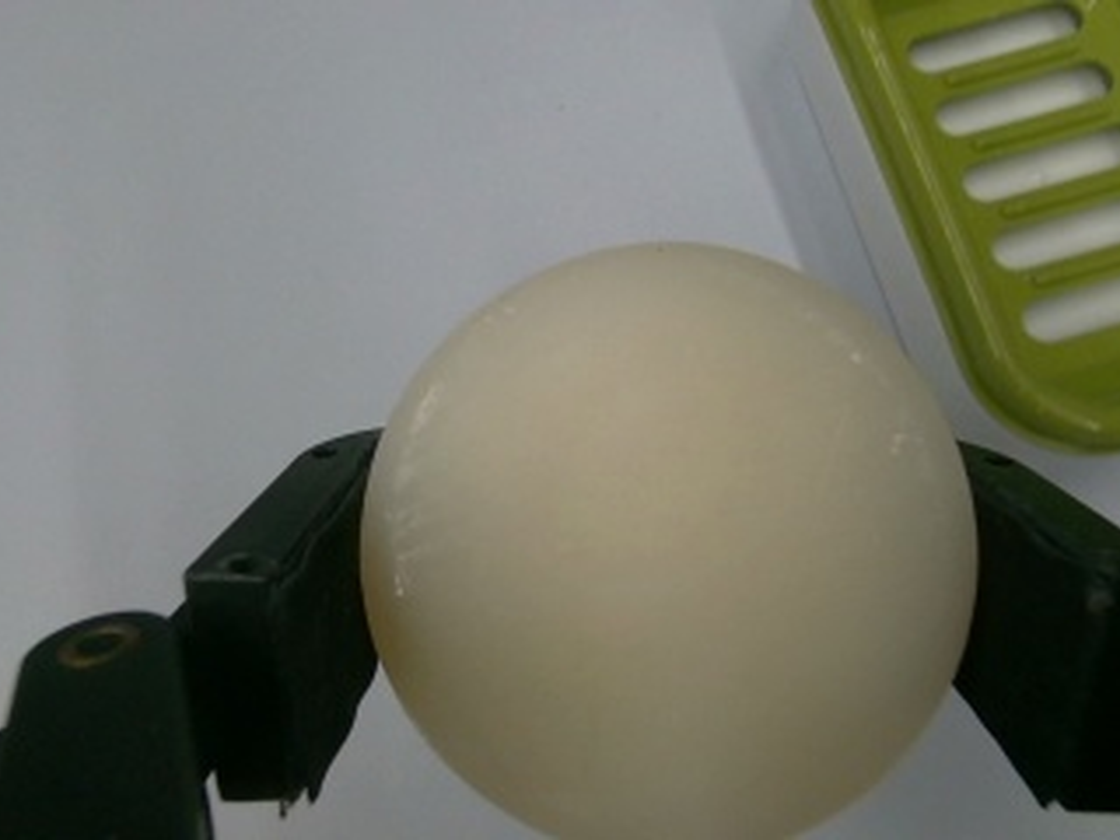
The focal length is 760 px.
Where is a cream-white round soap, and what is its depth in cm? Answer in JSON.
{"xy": [670, 530], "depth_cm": 7.2}
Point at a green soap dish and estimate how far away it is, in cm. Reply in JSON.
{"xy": [1090, 127], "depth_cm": 17.3}
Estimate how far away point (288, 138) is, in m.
0.197
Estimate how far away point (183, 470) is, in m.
0.178
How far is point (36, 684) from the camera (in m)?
0.059
